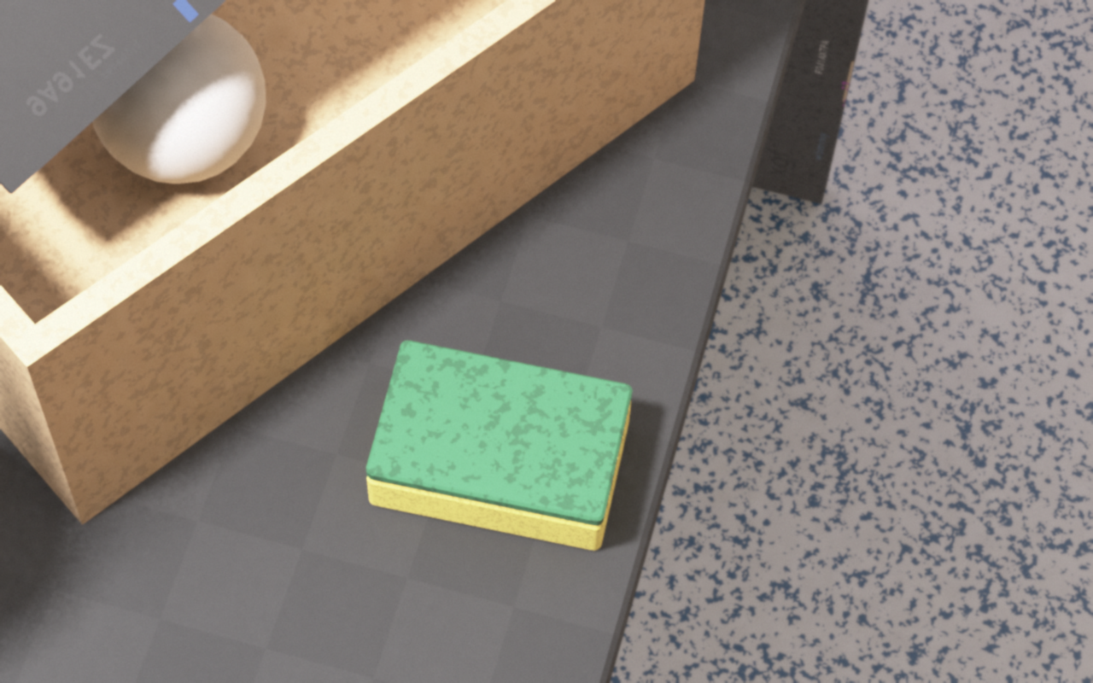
From where the picture was taken, the point at (1090, 72) is about 81.9 inches away.
The photo places the ball located at (189, 108) at a depth of 34.9 inches.
Relative to the camera, the point at (884, 189) sits at a depth of 79.5 inches.
The z-distance from the camera to the sponge located at (499, 445) is 33.8 inches.
In camera coordinates, the point at (101, 265) has a depth of 36.2 inches.
The scene depth at the point at (88, 232) is 36.5 inches.
Looking through the camera, the point at (63, 49) is about 33.3 inches away.
The scene depth at the point at (376, 73) is 38.0 inches.
